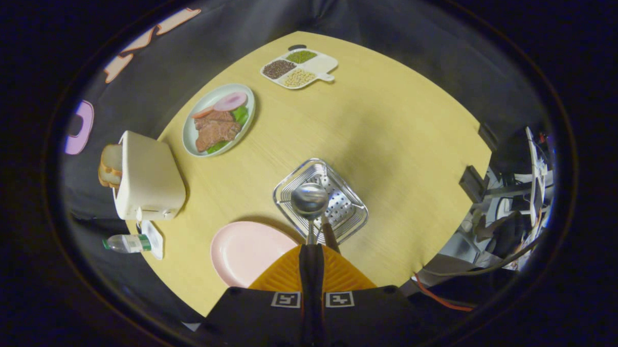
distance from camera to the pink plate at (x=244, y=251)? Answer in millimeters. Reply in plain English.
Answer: From the lens, the pink plate at (x=244, y=251) is about 269 millimeters away.
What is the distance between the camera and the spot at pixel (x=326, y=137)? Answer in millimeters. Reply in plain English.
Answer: The range from the camera to the spot at pixel (x=326, y=137) is 307 millimeters.
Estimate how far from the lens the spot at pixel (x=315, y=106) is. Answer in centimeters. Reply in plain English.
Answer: From the lens, the spot at pixel (x=315, y=106) is about 32.5 centimeters away.
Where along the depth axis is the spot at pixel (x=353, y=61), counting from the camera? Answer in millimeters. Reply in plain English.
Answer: The camera sees the spot at pixel (x=353, y=61) at a depth of 350 millimeters.
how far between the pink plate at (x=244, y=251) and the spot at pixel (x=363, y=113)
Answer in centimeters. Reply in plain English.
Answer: Measured in 3D, the distance from the pink plate at (x=244, y=251) to the spot at pixel (x=363, y=113) is 39.1 centimeters.
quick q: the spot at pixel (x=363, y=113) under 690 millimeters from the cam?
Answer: yes
